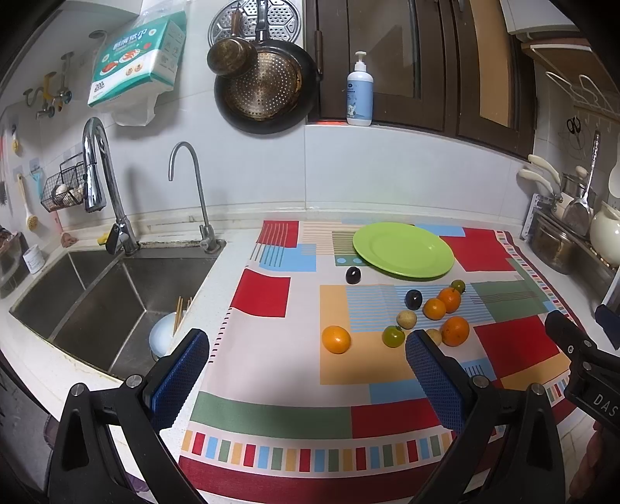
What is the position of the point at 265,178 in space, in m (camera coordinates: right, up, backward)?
(-0.097, 0.199, -0.526)

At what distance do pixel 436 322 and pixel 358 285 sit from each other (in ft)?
0.464

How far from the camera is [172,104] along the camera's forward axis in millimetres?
409

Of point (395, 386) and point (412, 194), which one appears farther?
point (412, 194)

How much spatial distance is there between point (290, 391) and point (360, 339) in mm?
114

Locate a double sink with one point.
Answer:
(97, 299)

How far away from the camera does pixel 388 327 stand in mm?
284

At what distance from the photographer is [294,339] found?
0.297 meters

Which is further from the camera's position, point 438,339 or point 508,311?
point 508,311

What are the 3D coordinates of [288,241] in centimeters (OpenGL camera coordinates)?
(-4.2, 4.7, -51.3)

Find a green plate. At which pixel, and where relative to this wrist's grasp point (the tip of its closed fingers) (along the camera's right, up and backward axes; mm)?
(403, 250), offset (203, 61, -342)

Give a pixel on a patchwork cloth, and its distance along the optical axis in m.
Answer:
(264, 295), 0.367 m

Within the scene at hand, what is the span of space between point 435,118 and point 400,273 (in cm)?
44.1

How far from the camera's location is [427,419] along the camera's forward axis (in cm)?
19.1

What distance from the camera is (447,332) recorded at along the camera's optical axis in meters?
0.262

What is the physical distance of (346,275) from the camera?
0.388 metres

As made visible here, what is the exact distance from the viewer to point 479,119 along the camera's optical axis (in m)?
0.445

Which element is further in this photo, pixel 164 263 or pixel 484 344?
pixel 164 263

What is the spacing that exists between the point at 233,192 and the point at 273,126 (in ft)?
0.623

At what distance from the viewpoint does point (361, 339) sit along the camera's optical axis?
0.294 m
